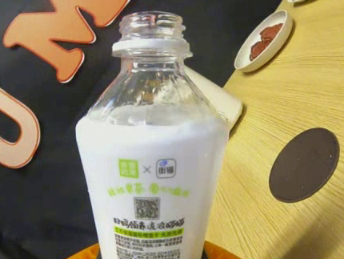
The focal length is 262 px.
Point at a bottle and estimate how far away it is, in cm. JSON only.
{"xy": [153, 189], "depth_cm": 8.5}
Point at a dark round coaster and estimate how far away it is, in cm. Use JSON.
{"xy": [304, 165], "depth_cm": 25.3}
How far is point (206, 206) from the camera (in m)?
0.099
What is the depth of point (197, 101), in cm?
9.3
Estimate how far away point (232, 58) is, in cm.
69.8
